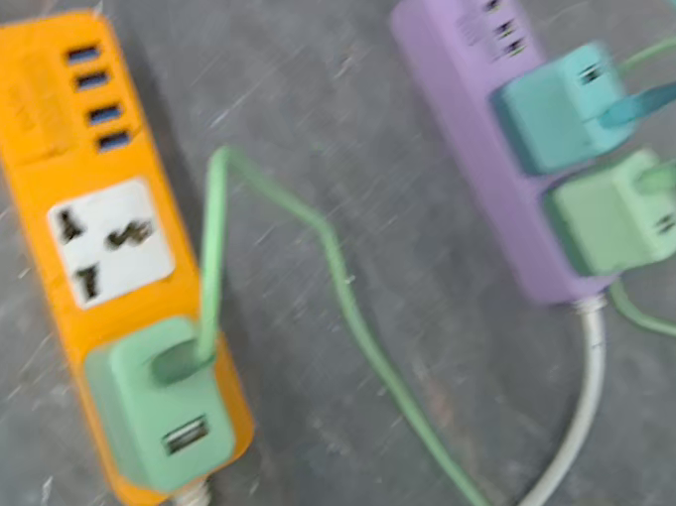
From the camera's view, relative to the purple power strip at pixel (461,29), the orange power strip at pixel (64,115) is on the left.
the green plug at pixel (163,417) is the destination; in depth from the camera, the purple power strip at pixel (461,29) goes closer
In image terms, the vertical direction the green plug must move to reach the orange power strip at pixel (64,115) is up.
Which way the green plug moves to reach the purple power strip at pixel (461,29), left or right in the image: right.
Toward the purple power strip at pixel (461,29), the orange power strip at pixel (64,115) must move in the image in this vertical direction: up.
